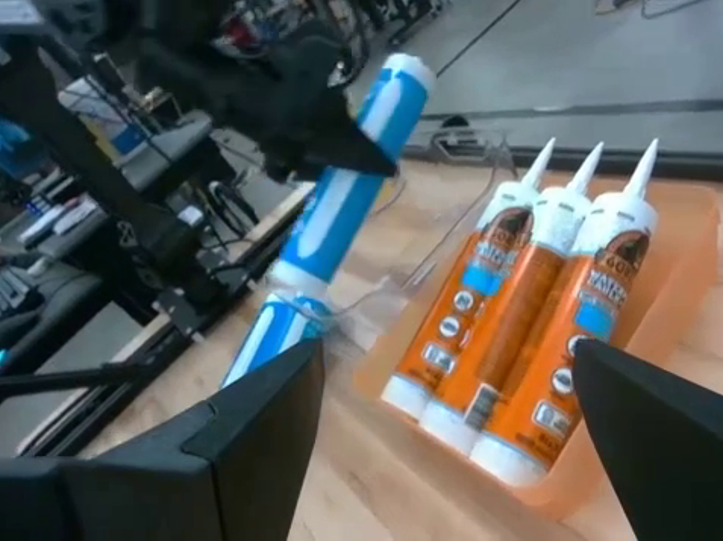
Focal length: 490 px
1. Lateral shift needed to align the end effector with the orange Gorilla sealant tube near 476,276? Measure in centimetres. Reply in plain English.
To line the gripper up with the orange Gorilla sealant tube near 476,276, it needs to move 5.0 centimeters to the right.
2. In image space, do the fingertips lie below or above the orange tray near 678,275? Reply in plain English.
In the photo, the fingertips are below the orange tray near 678,275.
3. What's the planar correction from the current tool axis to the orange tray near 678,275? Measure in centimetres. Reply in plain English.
Aligning the claw with the orange tray near 678,275 in the gripper frame takes 16.5 centimeters to the right and 5.8 centimeters down.
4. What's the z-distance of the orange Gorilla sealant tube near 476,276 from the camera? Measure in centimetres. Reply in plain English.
Seen from the camera, the orange Gorilla sealant tube near 476,276 lies at a depth of 39.0 centimeters.
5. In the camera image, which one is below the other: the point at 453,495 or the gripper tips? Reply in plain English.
The point at 453,495 appears below the gripper tips in the camera image.
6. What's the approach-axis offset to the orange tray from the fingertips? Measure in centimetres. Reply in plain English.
Along the tool axis, the orange tray sits beyond the tool tip by 19.0 centimeters.
